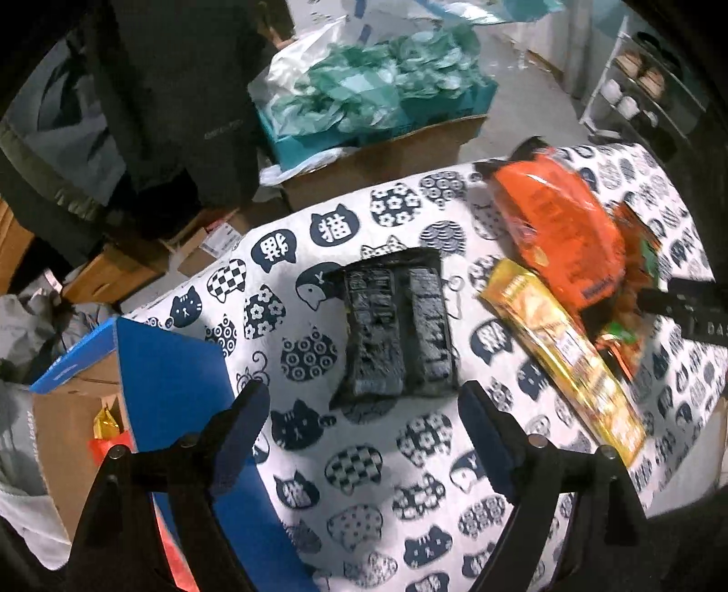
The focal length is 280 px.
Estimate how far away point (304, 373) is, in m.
0.186
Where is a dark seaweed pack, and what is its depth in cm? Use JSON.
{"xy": [394, 326], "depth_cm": 17.0}
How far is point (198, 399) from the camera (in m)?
0.149
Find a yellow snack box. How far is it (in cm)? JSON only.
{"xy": [568, 355], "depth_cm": 16.2}
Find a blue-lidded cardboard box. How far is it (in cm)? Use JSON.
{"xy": [150, 378], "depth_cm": 11.4}
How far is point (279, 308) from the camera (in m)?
0.198
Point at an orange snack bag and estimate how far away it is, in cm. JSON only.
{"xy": [559, 232], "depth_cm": 15.6}
